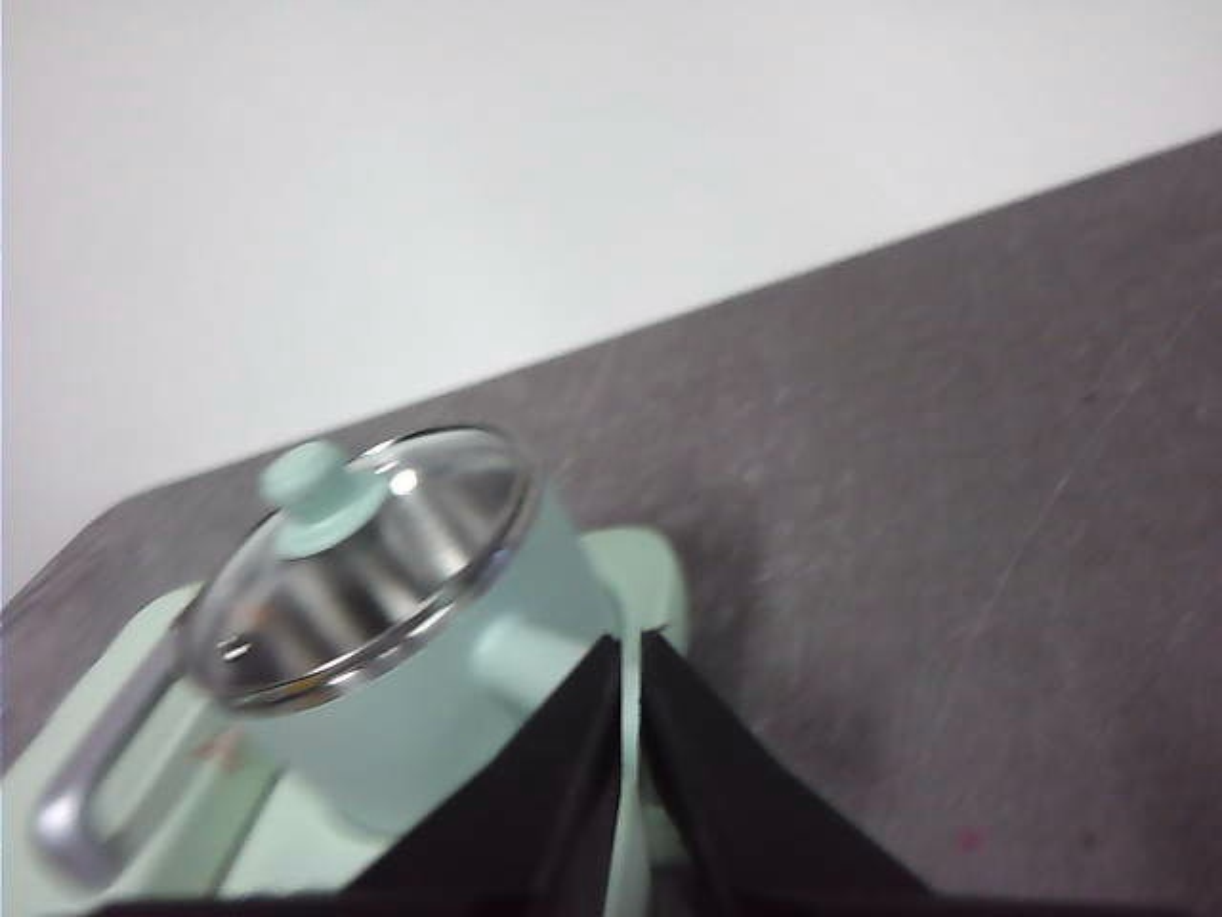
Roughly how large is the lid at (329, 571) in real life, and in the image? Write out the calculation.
Real size ≈ 14.7 cm
Edges: (207, 689), (479, 428)
Size in pixels = sqrt((479 - 207)^2 + (689 - 428)^2) = 377 px
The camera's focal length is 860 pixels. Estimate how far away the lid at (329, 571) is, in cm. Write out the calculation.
Distance from the camera = focal length * real size / size in pixels = 860 * 14.7 / 377 = 33.5 cm
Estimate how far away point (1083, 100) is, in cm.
62.6
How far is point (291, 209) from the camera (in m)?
0.79
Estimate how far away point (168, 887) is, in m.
0.34
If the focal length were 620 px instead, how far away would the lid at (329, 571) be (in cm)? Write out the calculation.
Distance from the camera = focal length * real size / size in pixels = 620 * 14.7 / 377 = 24.2 cm
